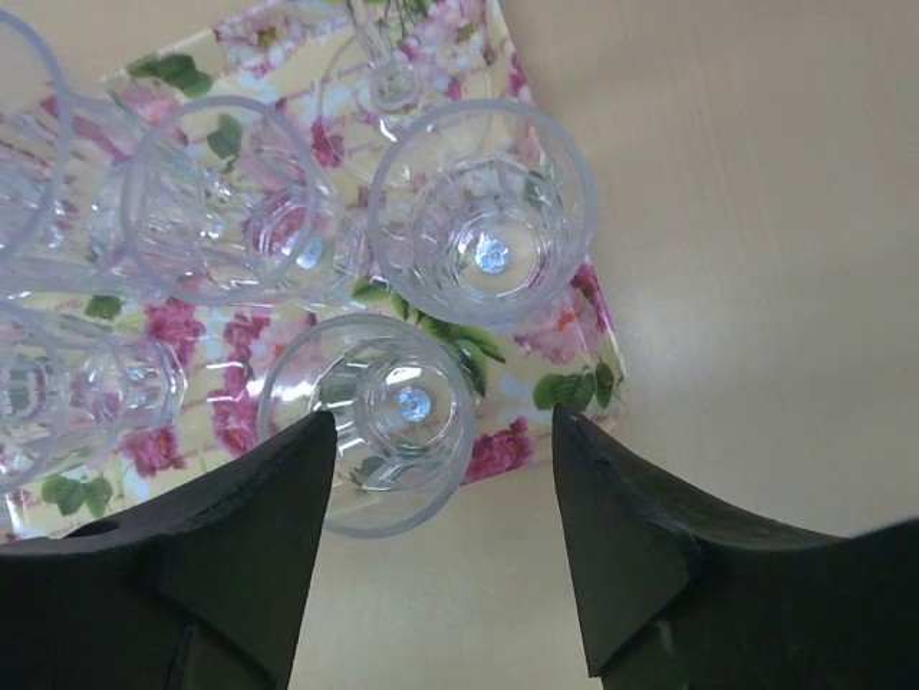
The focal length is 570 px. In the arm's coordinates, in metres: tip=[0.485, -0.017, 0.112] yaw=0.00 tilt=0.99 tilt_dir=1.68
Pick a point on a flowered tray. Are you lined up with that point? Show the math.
Flowered tray: pixel (269, 53)
Going straight down, the gripper lands at: (482, 417)
Gap right in the image ≈ -0.091 m
Gap up in the image ≈ 0.160 m
Image right, in the arm's axes = (cos(yaw), sin(yaw)) = (cos(0.00), sin(0.00)) = (1.000, 0.000)
Image up, in the arm's axes = (-sin(yaw), cos(yaw)) = (0.000, 1.000)
Move = gap right · image right + gap up · image up = -0.091 · (1.000, 0.000) + 0.160 · (0.000, 1.000) = (-0.091, 0.160) m
New position = tip + move = (0.485, -0.017) + (-0.091, 0.160) = (0.394, 0.143) m
Length of the move = √((-0.091)² + 0.160²) = 0.184 m
Lined up (within 0.02 m)? 0.184 ≥ 0.02, so no
